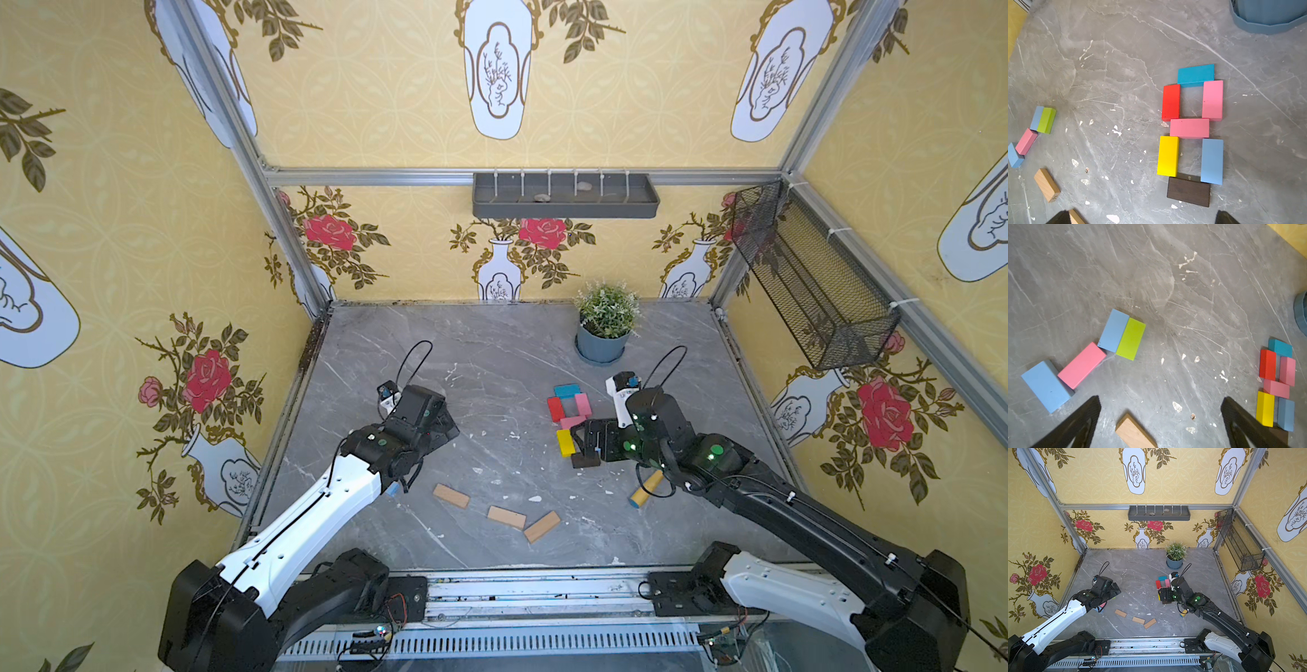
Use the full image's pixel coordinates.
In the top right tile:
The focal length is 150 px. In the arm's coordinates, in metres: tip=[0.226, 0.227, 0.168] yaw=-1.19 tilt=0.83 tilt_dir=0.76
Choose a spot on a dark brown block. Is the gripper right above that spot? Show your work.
Dark brown block: pixel (1188, 192)
Where the gripper would land: (1176, 198)
Offset right in the image ~ 0.019 m
Offset up in the image ~ 0.009 m
Image right, in the arm's axes = (cos(yaw), sin(yaw)) = (cos(-1.19), sin(-1.19)) = (0.372, -0.928)
Image up, in the arm's axes = (-sin(yaw), cos(yaw)) = (0.928, 0.372)
Move = offset right * image right + offset up * image up = 0.019 * (0.372, -0.928) + 0.009 * (0.928, 0.372) = (0.015, -0.014) m
New position = tip + move = (0.226, 0.227) + (0.015, -0.014) = (0.241, 0.213) m
Length of the move = sqrt(0.015**2 + (-0.014)**2) = 0.021 m
Lined up (within 0.02 m)? 0.021 >= 0.02, so no
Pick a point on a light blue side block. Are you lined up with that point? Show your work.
Light blue side block: pixel (1211, 161)
Where the gripper would land: (1176, 198)
Offset right in the image ~ 0.053 m
Offset up in the image ~ 0.049 m
Image right, in the arm's axes = (cos(yaw), sin(yaw)) = (cos(-1.19), sin(-1.19)) = (0.372, -0.928)
Image up, in the arm's axes = (-sin(yaw), cos(yaw)) = (0.928, 0.372)
Move = offset right * image right + offset up * image up = 0.053 * (0.372, -0.928) + 0.049 * (0.928, 0.372) = (0.065, -0.031) m
New position = tip + move = (0.226, 0.227) + (0.065, -0.031) = (0.291, 0.196) m
Length of the move = sqrt(0.065**2 + (-0.031)**2) = 0.072 m
Lined up (within 0.02 m)? 0.072 >= 0.02, so no
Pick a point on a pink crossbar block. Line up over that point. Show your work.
Pink crossbar block: pixel (1188, 127)
Where the gripper would land: (1176, 198)
Offset right in the image ~ 0.026 m
Offset up in the image ~ 0.100 m
Image right, in the arm's axes = (cos(yaw), sin(yaw)) = (cos(-1.19), sin(-1.19)) = (0.372, -0.928)
Image up, in the arm's axes = (-sin(yaw), cos(yaw)) = (0.928, 0.372)
Move = offset right * image right + offset up * image up = 0.026 * (0.372, -0.928) + 0.100 * (0.928, 0.372) = (0.102, 0.013) m
New position = tip + move = (0.226, 0.227) + (0.102, 0.013) = (0.328, 0.240) m
Length of the move = sqrt(0.102**2 + 0.013**2) = 0.103 m
Lined up before the move (within 0.02 m)? 0.103 >= 0.02, so no
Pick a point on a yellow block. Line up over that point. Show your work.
Yellow block: pixel (1168, 156)
Where the gripper would land: (1176, 198)
Offset right in the image ~ -0.009 m
Offset up in the image ~ 0.058 m
Image right, in the arm's axes = (cos(yaw), sin(yaw)) = (cos(-1.19), sin(-1.19)) = (0.372, -0.928)
Image up, in the arm's axes = (-sin(yaw), cos(yaw)) = (0.928, 0.372)
Move = offset right * image right + offset up * image up = -0.009 * (0.372, -0.928) + 0.058 * (0.928, 0.372) = (0.050, 0.030) m
New position = tip + move = (0.226, 0.227) + (0.050, 0.030) = (0.276, 0.257) m
Length of the move = sqrt(0.050**2 + 0.030**2) = 0.058 m
Lined up before the move (within 0.02 m)? 0.058 >= 0.02, so no
